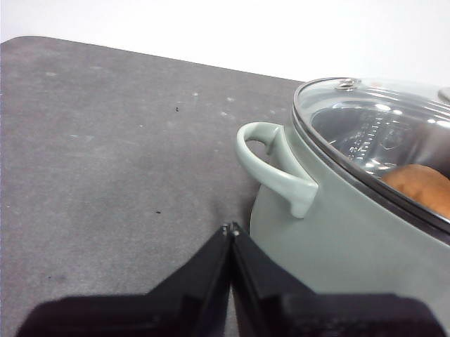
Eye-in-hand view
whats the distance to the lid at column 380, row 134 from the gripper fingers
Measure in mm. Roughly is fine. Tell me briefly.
My estimate: 243 millimeters.

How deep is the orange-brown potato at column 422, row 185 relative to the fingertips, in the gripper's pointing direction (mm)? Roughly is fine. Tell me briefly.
Something like 101 millimeters.

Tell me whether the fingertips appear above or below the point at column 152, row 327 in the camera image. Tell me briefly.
The fingertips appear above the point at column 152, row 327 in the camera image.

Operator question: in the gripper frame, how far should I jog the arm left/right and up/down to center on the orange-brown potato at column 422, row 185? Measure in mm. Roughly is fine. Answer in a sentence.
It's 141 millimeters right and 22 millimeters down in the gripper's frame.

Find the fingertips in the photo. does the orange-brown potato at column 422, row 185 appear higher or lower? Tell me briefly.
In the photo, the orange-brown potato at column 422, row 185 appears higher than the fingertips.

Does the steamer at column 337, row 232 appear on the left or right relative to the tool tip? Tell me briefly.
Right, no doubt.

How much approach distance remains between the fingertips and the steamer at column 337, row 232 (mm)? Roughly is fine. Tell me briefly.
43 millimeters or so.

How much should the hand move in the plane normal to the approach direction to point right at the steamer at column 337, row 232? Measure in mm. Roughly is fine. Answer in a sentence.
The in-plane displacement from the gripper axis to the steamer at column 337, row 232 amounts to 61 millimeters right and 26 millimeters down.

